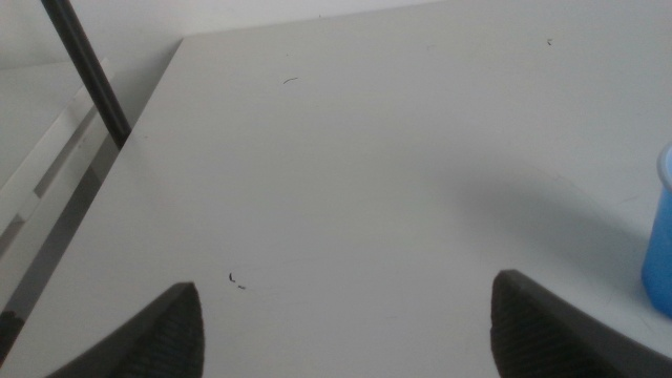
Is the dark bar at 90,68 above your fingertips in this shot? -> Yes.
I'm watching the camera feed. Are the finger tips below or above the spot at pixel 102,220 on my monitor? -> Below.
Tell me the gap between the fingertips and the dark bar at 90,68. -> 0.382 metres.
